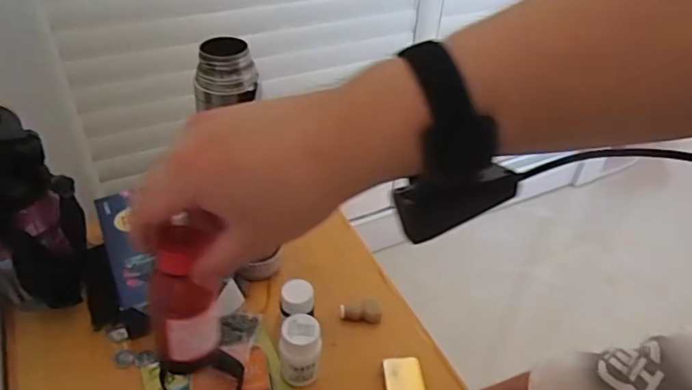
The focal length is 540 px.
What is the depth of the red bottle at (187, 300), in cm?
33.7
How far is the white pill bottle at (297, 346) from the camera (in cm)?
46.4
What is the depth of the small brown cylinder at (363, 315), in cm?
52.7
